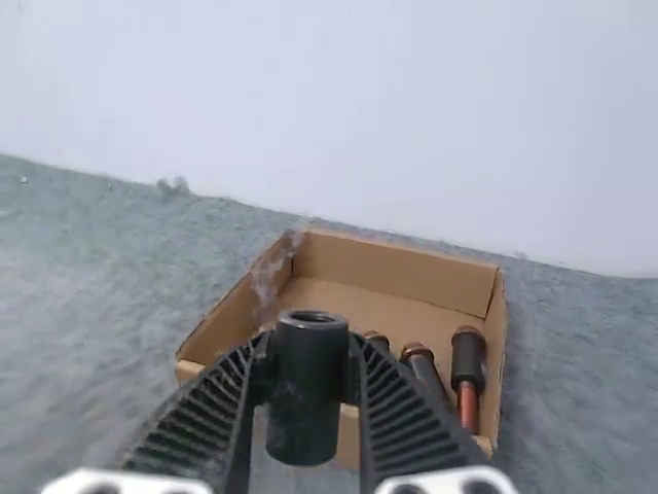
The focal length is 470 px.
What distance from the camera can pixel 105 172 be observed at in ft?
1.804

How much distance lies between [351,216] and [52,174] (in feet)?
1.145

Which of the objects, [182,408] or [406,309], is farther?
[406,309]

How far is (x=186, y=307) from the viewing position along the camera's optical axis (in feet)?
1.093

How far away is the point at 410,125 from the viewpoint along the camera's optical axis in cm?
40.7

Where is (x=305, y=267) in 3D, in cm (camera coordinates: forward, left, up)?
(38.4, 1.5, -2.0)

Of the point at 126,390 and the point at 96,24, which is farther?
the point at 96,24

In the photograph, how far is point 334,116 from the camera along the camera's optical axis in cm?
42.5

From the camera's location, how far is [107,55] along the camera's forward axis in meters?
0.468

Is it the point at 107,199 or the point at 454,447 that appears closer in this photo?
the point at 454,447

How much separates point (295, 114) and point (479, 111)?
16.4cm

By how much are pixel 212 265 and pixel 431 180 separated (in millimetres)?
210

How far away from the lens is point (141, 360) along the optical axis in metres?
0.286

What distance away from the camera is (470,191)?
0.421 m

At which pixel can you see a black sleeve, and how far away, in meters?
(306, 384), 0.112 meters

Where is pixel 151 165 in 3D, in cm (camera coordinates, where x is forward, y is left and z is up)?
(52.2, 19.3, 8.7)

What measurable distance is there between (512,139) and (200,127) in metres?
0.297

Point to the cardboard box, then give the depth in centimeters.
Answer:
(396, 270), 35.5 centimeters

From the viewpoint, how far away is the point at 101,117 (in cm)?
51.1
